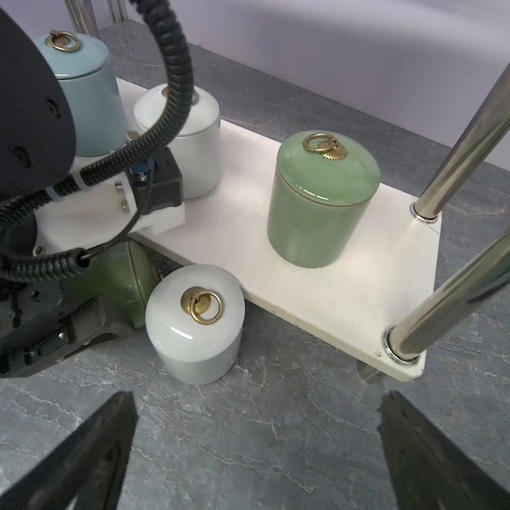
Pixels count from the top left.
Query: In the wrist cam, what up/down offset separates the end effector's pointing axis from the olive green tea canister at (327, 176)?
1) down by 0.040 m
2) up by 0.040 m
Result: 2
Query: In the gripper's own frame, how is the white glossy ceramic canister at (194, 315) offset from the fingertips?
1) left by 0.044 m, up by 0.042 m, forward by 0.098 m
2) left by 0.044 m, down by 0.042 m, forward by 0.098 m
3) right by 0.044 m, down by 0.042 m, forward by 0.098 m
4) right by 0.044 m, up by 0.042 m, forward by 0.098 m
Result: 2
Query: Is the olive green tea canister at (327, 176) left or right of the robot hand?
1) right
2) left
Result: 1
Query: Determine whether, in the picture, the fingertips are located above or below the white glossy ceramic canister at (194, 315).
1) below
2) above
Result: 1
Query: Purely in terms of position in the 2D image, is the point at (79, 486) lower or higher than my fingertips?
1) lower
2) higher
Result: 1
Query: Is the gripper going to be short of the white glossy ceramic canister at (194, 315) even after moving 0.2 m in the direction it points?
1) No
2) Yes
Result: 1
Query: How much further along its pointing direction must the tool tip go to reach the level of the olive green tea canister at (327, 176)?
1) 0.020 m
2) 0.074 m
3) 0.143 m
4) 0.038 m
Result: 3
